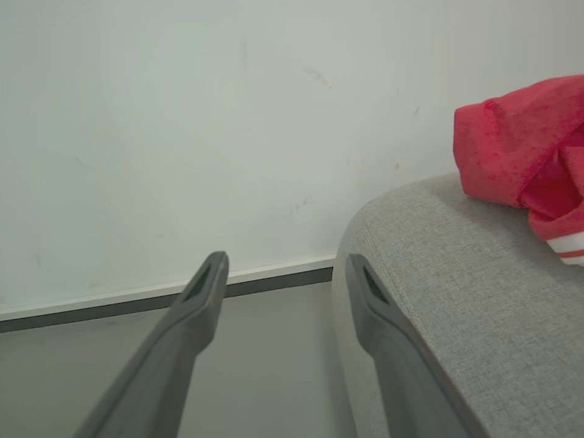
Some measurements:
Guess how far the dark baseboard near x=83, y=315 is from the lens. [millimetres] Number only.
701
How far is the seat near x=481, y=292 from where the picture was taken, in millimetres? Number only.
186
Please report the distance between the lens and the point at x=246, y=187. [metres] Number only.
0.567
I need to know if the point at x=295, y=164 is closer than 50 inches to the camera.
yep
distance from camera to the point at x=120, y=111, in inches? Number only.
19.2
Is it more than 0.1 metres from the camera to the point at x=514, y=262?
yep
